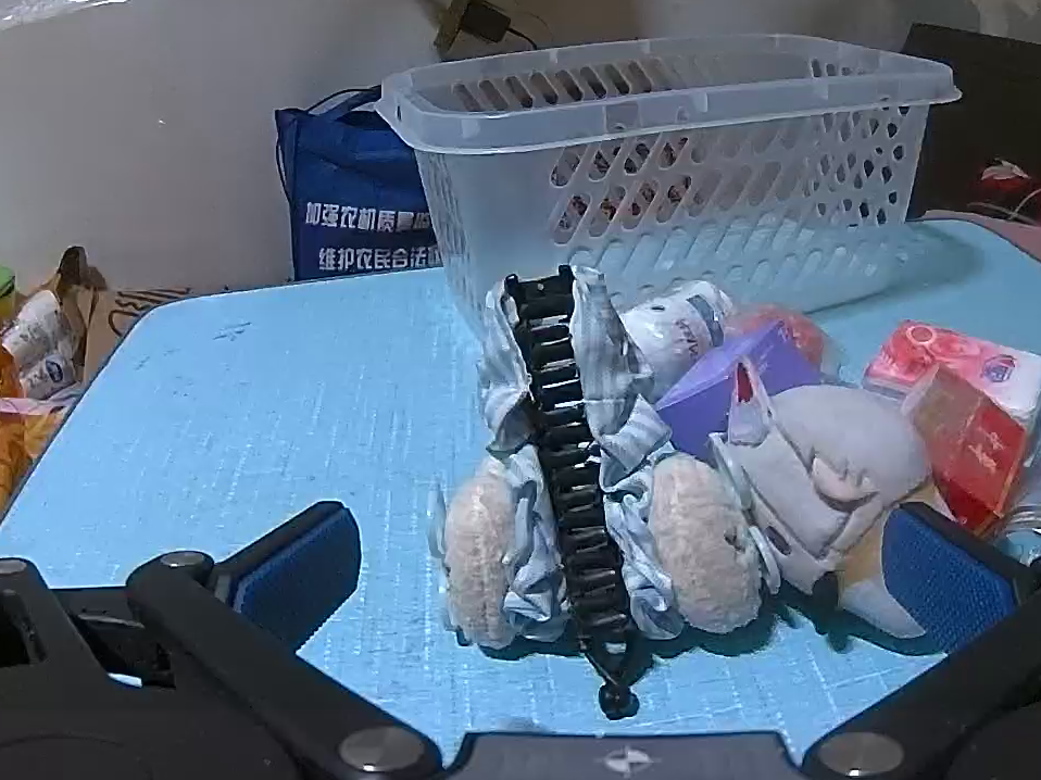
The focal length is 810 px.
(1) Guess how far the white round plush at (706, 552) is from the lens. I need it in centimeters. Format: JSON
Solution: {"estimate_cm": 21.3}
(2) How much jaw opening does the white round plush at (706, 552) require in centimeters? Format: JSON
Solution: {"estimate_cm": 2.6}
